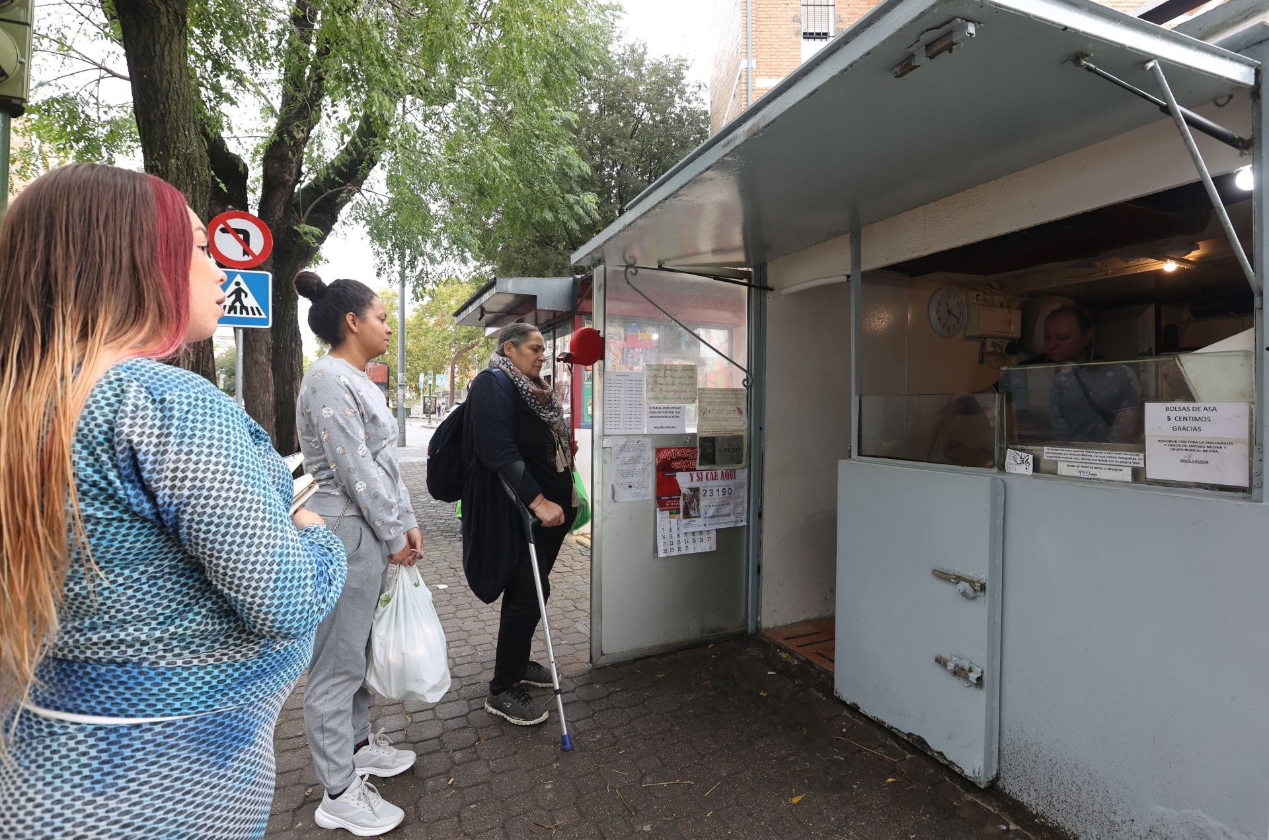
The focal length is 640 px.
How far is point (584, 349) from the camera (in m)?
3.94
